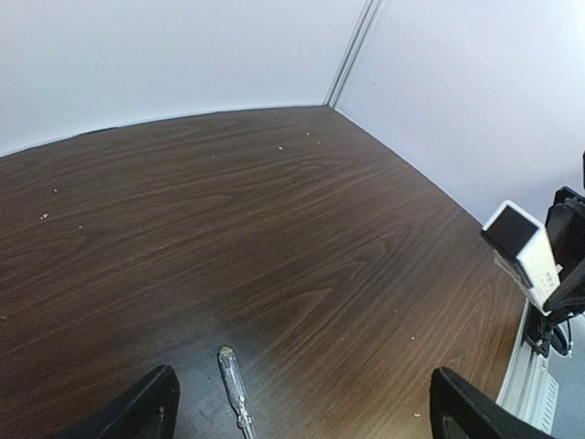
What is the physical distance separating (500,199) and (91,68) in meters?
0.895

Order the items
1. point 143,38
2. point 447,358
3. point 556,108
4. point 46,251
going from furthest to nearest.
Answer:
point 556,108
point 143,38
point 447,358
point 46,251

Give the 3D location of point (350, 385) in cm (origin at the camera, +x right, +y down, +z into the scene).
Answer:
(5.1, 15.8, 28.0)

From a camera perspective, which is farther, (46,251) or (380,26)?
(380,26)

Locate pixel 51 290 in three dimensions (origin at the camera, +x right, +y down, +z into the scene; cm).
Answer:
(-24.9, 6.2, 23.6)

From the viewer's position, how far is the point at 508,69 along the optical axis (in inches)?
20.93

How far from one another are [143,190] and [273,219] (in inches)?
7.21

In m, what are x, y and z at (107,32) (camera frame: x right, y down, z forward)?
(-0.309, -0.314, 0.358)

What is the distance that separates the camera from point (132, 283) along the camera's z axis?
0.280 metres

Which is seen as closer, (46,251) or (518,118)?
(46,251)

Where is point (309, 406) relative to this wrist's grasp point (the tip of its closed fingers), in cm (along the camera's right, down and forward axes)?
(0.7, 11.1, 15.9)

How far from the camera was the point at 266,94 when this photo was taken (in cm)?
71.1

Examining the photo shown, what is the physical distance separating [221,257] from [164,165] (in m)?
0.188

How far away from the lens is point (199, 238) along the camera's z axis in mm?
353

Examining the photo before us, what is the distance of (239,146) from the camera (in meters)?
0.528

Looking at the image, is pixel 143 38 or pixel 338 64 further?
pixel 338 64

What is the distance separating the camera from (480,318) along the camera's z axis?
0.411 meters

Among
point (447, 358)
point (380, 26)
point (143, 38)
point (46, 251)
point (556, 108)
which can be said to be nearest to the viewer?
point (46, 251)

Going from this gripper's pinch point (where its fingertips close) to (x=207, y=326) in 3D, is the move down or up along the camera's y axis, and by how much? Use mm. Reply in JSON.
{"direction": "down", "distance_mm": 41}

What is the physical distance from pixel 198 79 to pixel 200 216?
0.345 m

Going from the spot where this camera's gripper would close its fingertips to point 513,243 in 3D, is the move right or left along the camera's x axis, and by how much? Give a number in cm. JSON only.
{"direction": "right", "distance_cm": 10.5}

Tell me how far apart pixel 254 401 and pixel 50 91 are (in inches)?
20.93

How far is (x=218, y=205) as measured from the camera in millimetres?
405

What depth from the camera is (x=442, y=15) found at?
58.6cm

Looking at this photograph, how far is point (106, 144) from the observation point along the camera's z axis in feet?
1.374

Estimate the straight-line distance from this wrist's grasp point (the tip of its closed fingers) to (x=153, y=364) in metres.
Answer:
0.203

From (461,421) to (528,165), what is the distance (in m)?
0.725
